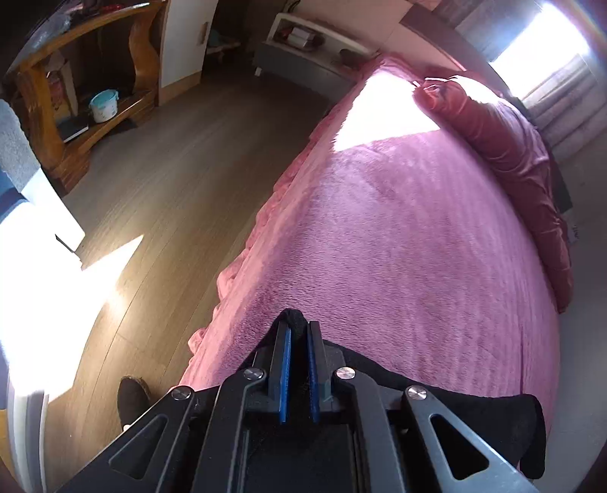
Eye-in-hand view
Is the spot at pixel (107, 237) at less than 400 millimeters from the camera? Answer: No
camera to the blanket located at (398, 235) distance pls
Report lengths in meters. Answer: About 0.223 meters
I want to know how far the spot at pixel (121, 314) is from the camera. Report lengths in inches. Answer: About 18.5 inches
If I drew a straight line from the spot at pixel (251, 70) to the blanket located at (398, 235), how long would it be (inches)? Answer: About 57.0 inches
